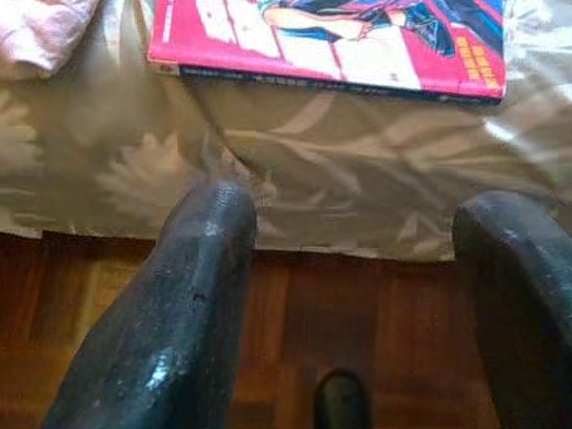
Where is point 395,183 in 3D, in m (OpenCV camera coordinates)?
(0.077, -0.022, 0.354)

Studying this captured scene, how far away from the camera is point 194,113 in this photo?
0.330m

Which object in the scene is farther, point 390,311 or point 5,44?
point 390,311

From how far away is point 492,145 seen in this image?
0.333 metres

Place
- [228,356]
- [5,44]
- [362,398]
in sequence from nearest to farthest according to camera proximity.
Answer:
[228,356]
[5,44]
[362,398]

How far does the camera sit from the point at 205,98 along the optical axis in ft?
1.068

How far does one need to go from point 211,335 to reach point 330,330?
678 mm

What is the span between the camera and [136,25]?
318 mm

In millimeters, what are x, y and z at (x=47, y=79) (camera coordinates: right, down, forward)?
(-150, -85, 324)

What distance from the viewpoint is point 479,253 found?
0.089 m

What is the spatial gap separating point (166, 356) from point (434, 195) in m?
0.334

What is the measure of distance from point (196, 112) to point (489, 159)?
19.9 cm

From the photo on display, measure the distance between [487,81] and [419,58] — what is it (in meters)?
0.046

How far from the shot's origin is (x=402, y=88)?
31.1cm

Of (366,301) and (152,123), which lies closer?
(152,123)

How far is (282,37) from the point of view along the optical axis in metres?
0.315

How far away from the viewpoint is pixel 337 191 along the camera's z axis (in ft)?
1.230

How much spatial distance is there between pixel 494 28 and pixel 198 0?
0.193 meters

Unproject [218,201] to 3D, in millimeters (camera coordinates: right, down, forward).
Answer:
(-12, -2, 88)

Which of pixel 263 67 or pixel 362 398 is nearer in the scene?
pixel 263 67

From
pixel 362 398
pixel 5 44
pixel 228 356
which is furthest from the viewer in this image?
pixel 362 398

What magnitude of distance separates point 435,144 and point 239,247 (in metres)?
0.277

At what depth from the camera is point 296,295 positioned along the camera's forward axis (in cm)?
73.0
